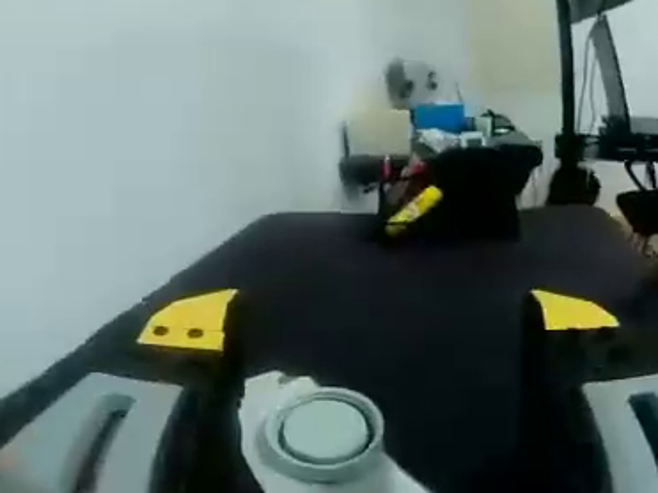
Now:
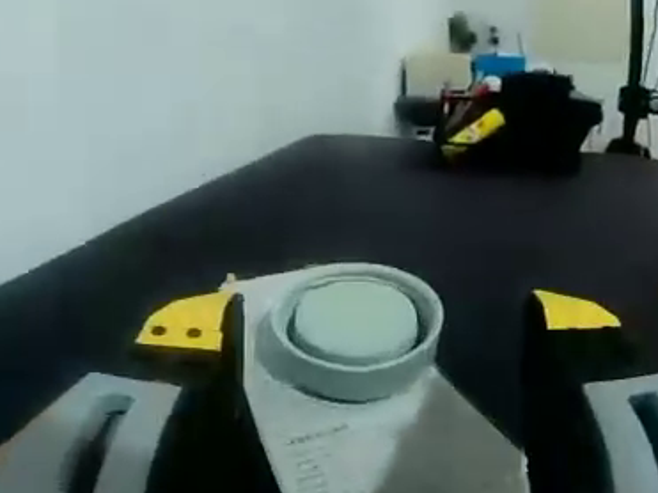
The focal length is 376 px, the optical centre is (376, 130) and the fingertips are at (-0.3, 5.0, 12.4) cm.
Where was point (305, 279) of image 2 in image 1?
[287, 399]
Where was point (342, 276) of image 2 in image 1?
[313, 396]
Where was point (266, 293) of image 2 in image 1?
[259, 406]
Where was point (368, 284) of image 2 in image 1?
[332, 401]
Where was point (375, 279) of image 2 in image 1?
[336, 397]
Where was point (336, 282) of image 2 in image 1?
[310, 401]
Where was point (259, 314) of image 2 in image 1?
[256, 424]
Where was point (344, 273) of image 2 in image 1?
[314, 394]
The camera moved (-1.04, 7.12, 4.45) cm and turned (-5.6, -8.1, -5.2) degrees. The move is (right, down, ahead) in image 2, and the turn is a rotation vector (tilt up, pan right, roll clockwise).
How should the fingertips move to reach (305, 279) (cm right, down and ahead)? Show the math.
In image 1: (287, 399)
Lens distortion: too large to triangulate
Estimated depth ≈ 13.6 cm
Right of the camera ≈ -2.8 cm
Down from the camera ≈ 5.8 cm
Offset = (right, down, depth) - fingertips = (-2.8, 5.8, 13.6) - (-0.3, 5.0, 12.4) = (-2.5, 0.8, 1.2) cm
Would closing now pinch that exact spot? maybe
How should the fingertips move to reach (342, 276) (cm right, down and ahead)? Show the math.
In image 1: (313, 396)
Lens distortion: too large to triangulate
Estimated depth ≈ 14.0 cm
Right of the camera ≈ -1.3 cm
Down from the camera ≈ 5.8 cm
Offset = (right, down, depth) - fingertips = (-1.3, 5.8, 14.0) - (-0.3, 5.0, 12.4) = (-1.0, 0.8, 1.6) cm
Would closing now pinch that exact spot? no
